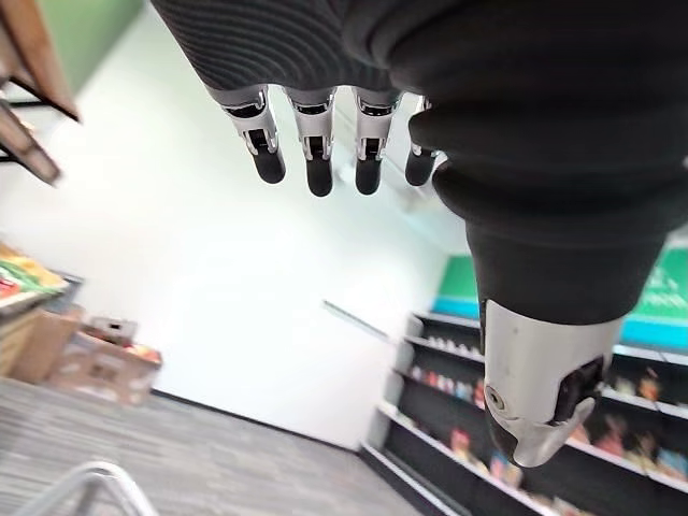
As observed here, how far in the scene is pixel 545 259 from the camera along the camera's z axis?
64mm

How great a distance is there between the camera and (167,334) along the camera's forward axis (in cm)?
191.8

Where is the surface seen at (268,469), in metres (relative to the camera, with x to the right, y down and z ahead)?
(-0.477, 1.125, 1.810)

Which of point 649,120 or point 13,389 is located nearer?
point 649,120

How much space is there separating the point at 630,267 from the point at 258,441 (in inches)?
93.66

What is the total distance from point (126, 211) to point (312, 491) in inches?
74.01

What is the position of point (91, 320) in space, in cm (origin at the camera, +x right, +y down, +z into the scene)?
(-134.7, 27.0, 165.9)

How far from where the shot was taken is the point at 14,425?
118.8cm

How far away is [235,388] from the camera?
7.093ft

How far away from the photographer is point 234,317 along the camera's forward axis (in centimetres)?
213.9

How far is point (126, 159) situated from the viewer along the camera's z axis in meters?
1.796

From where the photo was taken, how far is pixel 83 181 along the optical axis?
5.543 feet

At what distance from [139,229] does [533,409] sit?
2157 millimetres

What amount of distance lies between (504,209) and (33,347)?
1.994 metres

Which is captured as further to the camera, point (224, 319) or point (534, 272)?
point (224, 319)

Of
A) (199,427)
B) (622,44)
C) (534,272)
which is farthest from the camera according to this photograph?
(199,427)

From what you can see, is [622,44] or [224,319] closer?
[622,44]

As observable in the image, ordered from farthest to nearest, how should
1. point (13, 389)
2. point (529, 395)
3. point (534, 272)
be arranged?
1. point (13, 389)
2. point (529, 395)
3. point (534, 272)

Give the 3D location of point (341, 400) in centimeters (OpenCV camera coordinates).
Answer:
(-9.8, 107.6, 262.9)

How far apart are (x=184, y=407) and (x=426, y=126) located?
240.2cm

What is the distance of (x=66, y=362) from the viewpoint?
5.057 ft

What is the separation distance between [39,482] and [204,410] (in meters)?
1.128

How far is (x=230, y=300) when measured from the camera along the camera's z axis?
2117 mm
